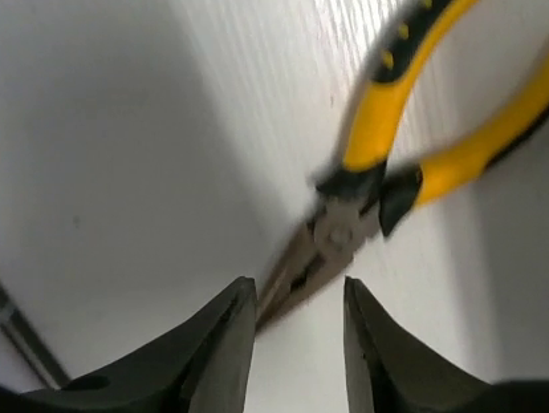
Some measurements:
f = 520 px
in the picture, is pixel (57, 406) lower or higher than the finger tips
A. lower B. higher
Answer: A
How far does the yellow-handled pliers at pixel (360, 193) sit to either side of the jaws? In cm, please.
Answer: 1.9 cm to the right
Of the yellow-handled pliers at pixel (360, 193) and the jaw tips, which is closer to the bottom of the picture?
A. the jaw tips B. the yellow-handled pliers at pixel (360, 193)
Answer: A
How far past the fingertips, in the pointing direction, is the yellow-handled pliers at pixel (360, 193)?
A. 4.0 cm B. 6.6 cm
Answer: A
